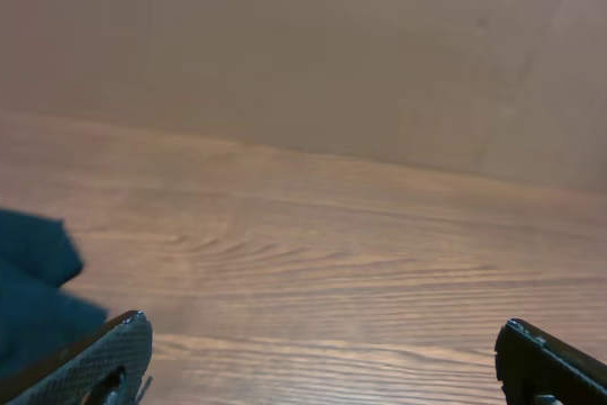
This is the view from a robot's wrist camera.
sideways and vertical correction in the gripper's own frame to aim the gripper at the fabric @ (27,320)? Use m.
0.191 metres to the left and 0.096 metres down.
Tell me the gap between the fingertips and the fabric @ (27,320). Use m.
0.237 metres.
